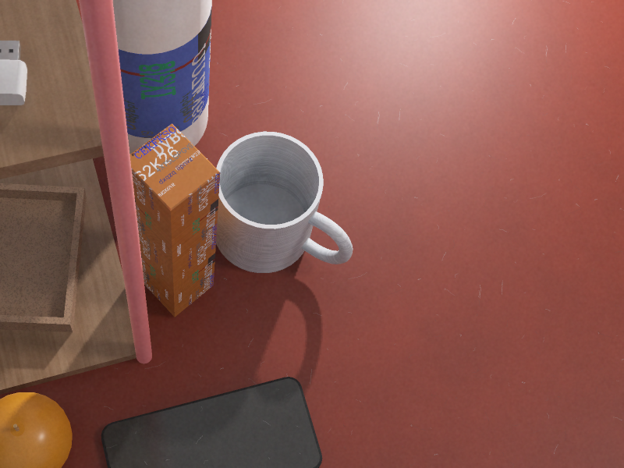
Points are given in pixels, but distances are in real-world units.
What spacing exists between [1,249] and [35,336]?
0.238 ft

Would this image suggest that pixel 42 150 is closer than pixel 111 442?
Yes

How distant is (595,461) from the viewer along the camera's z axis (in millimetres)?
767

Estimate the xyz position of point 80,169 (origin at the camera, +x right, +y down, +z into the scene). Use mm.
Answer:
(-179, -50, 805)

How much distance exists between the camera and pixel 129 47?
0.68m

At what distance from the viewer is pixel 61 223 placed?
0.78 m

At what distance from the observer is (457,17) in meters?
0.91

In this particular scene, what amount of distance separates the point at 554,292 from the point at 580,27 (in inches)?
10.06

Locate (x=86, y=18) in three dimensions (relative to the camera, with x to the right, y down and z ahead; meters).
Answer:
(-0.080, -0.076, 0.369)

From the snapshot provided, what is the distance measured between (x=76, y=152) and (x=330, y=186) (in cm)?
39.2

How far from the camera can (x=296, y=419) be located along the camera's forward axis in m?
0.75

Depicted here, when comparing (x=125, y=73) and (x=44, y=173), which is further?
(x=44, y=173)

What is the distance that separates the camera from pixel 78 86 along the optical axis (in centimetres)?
47.2

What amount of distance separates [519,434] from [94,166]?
385 millimetres

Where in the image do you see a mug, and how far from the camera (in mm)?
(272,196), 820 mm

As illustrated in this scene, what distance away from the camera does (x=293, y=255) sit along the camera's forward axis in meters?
0.79

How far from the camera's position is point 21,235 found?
77.5 cm

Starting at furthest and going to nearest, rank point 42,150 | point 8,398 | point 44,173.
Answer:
point 44,173, point 8,398, point 42,150
